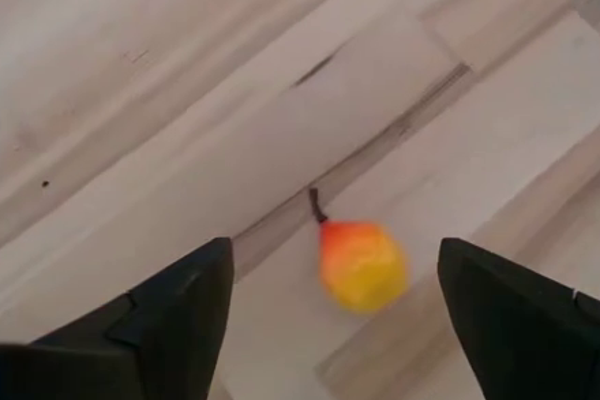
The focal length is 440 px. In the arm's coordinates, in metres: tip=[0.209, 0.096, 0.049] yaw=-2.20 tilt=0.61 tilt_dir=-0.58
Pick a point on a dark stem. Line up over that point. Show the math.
Dark stem: at (314, 204)
Where the gripper would land: (335, 272)
Offset right in the picture ~ -0.007 m
Offset up in the picture ~ 0.028 m
Picture right, in the arm's axes = (cos(yaw), sin(yaw)) = (cos(-2.20), sin(-2.20)) = (-0.589, -0.808)
Picture up, in the arm's axes = (-sin(yaw), cos(yaw)) = (0.808, -0.589)
Move = offset right * picture right + offset up * picture up = -0.007 * (-0.589, -0.808) + 0.028 * (0.808, -0.589) = (0.027, -0.011) m
Target = tip + move = (0.209, 0.096) + (0.027, -0.011) = (0.236, 0.085) m
Length of the move = sqrt(0.027**2 + (-0.011)**2) = 0.029 m
Lined up to begin with (within 0.02 m)? 0.029 >= 0.02, so no
